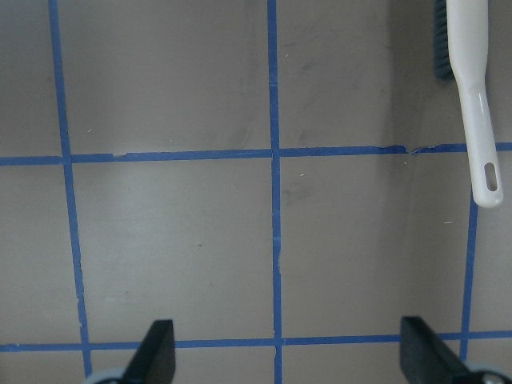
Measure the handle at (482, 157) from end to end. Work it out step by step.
Real size ~ 12.4 cm
Edge pixels: (472, 85), (490, 207)
Size in the image = sqrt((490 - 472)**2 + (207 - 85)**2) = 123 px
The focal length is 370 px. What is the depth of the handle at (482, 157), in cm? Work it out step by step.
Depth = focal length * real size / size in the image = 370 * 12.4 / 123 = 37.3 cm
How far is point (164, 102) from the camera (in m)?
0.426
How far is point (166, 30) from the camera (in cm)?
41.3
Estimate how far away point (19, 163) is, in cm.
43.6
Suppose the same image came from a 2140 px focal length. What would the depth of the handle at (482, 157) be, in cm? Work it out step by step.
Depth = focal length * real size / size in the image = 2140 * 12.4 / 123 = 215.7 cm
